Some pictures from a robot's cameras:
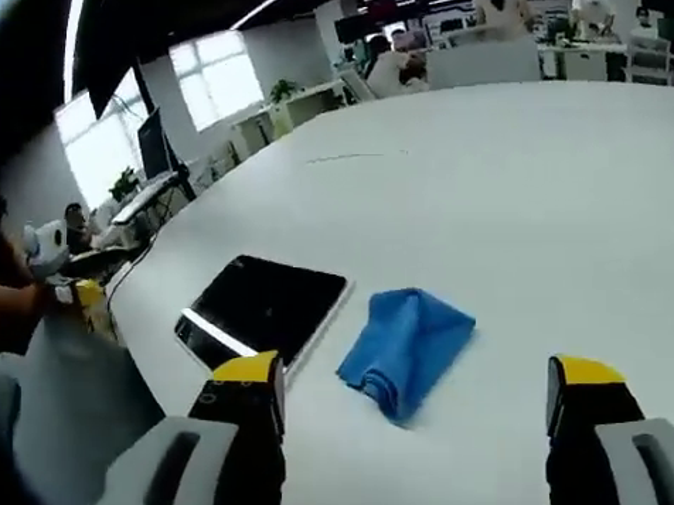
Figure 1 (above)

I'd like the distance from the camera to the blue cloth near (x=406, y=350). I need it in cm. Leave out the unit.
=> 19
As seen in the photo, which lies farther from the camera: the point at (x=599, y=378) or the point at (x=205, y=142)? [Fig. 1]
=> point at (x=205, y=142)
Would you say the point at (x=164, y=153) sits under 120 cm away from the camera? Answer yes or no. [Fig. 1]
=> yes
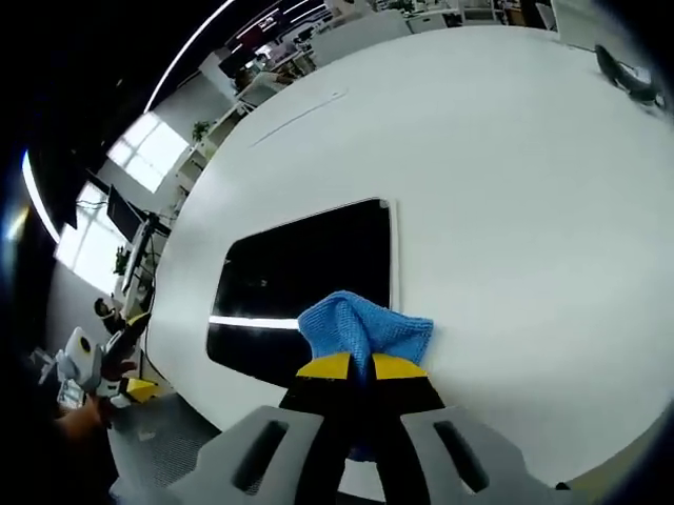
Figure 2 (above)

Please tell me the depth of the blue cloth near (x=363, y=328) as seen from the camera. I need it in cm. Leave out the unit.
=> 11
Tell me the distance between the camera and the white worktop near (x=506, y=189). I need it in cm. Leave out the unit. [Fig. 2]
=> 14
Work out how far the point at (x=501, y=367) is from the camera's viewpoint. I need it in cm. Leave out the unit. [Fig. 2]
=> 10
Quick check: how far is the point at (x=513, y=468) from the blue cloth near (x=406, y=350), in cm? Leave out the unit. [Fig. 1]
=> 11
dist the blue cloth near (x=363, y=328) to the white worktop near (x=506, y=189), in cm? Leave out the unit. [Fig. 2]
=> 15
